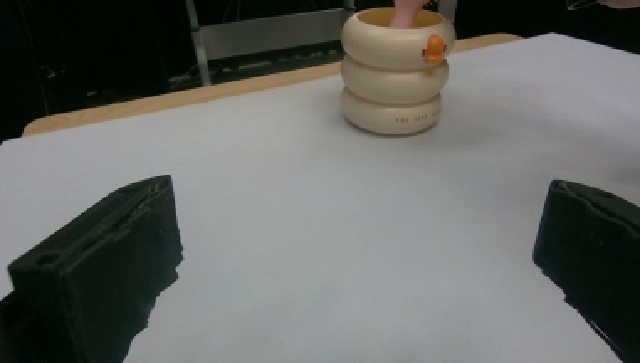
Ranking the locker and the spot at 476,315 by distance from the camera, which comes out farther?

I can't see the locker here.

Depth-wise, the spot at 24,177 or the spot at 98,36: which comes first?

The spot at 24,177

